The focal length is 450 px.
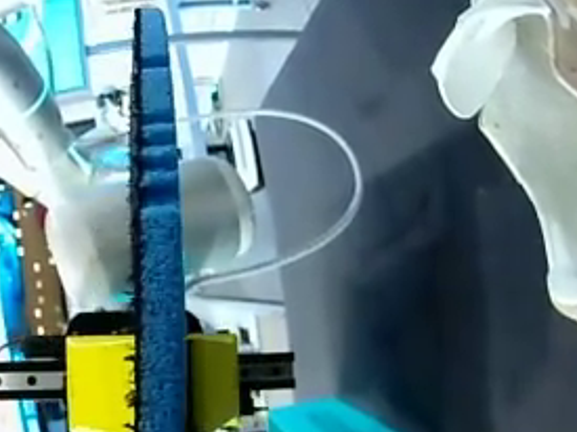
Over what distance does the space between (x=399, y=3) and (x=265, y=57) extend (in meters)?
2.913

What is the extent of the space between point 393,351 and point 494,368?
208 millimetres

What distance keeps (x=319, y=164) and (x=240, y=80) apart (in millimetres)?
3382

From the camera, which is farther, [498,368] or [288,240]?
[288,240]

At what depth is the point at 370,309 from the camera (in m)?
0.642

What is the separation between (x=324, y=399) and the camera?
0.766m

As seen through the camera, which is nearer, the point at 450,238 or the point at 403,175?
the point at 450,238

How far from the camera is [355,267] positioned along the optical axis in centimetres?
68.4

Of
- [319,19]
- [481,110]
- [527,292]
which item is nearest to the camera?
[481,110]

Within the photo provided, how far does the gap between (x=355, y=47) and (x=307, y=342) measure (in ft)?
2.014

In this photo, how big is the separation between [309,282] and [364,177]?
32.9 cm

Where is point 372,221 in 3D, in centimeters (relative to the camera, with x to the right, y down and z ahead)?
(11.8, 0.3, 62.0)

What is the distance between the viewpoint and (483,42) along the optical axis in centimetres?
21.5

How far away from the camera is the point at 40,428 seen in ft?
17.671

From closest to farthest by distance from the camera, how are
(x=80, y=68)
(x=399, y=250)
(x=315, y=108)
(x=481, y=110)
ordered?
(x=481, y=110)
(x=399, y=250)
(x=315, y=108)
(x=80, y=68)

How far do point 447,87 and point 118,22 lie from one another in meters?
4.043

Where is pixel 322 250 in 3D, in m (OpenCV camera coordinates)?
(0.062, 0.061, 0.816)

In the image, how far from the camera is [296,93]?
0.828 m

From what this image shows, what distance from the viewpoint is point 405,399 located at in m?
0.542

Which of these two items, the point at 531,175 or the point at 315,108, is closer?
the point at 531,175

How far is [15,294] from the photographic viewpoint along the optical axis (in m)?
5.749

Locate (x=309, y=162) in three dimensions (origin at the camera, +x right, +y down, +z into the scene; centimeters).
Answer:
(4.1, -10.0, 82.7)

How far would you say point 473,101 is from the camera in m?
0.221
